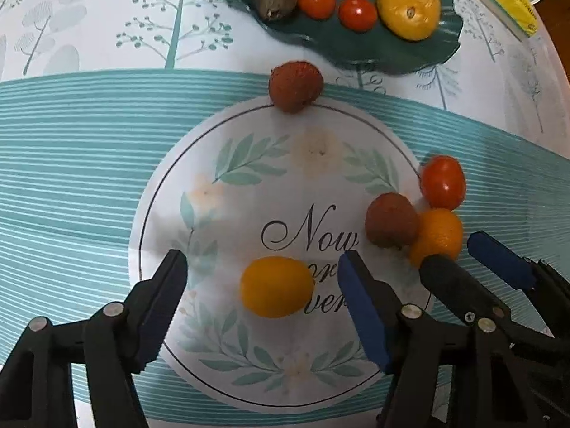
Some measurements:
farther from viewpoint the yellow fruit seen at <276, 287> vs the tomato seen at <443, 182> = tomato
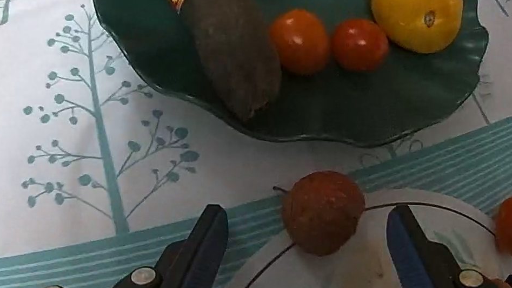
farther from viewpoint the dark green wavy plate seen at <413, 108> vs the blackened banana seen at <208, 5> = dark green wavy plate
